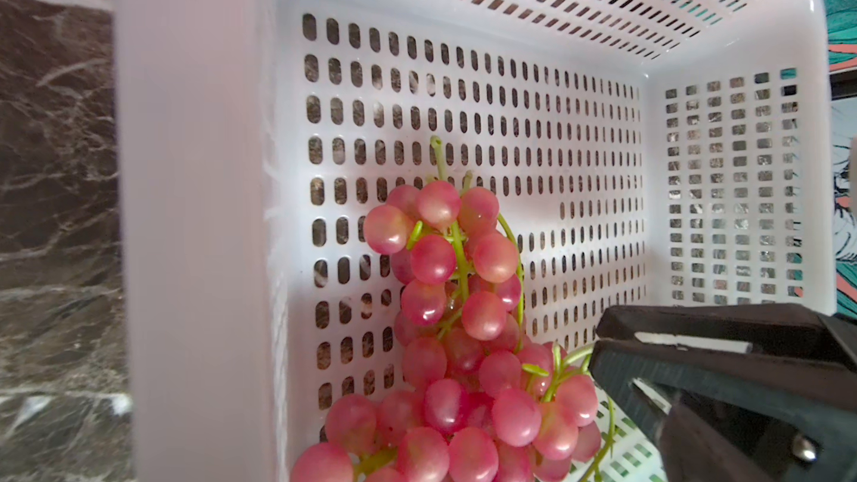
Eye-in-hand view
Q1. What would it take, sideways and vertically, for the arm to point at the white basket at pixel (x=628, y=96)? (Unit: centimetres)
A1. right 12.7; up 1.7

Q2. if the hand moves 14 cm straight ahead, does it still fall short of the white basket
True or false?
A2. true

